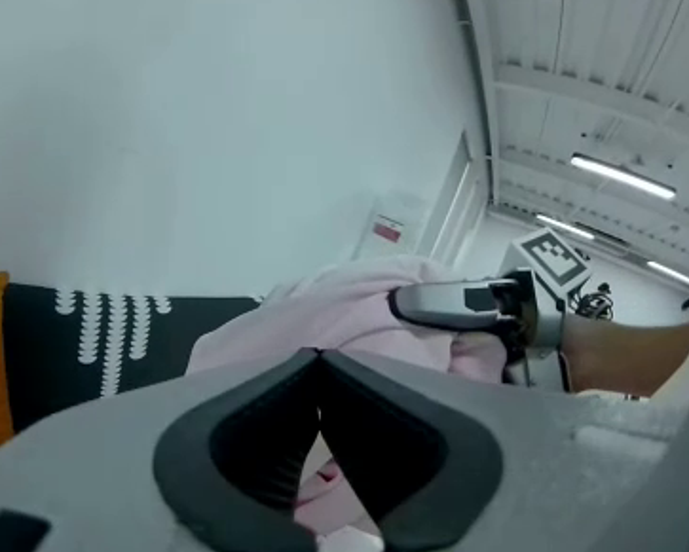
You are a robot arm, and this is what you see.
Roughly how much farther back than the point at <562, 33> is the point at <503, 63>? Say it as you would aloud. Two feet
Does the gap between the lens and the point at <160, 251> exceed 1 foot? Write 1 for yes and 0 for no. 1
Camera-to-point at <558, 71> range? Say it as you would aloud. Six feet
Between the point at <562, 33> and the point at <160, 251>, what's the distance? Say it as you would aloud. Nine feet
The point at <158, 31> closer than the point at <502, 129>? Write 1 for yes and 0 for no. 1
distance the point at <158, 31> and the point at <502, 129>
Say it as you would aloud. Thirteen feet
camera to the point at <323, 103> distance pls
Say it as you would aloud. Three feet
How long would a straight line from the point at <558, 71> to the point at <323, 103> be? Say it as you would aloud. Eight feet
